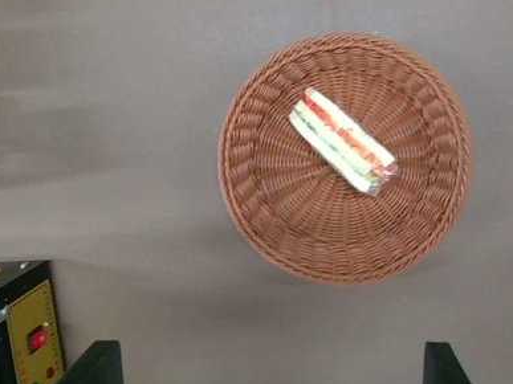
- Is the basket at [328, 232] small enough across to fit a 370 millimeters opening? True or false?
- True
